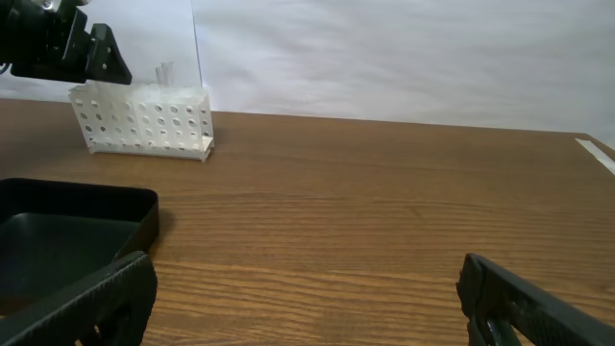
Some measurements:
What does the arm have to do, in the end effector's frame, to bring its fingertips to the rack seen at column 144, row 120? left by 9.2 in / down by 2.6 in / forward by 13.6 in
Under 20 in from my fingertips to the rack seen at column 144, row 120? yes
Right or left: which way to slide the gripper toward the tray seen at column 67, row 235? left
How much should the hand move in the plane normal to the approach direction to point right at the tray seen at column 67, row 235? left by 9.8 in / down by 5.3 in
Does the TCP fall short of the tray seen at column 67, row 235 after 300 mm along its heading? no
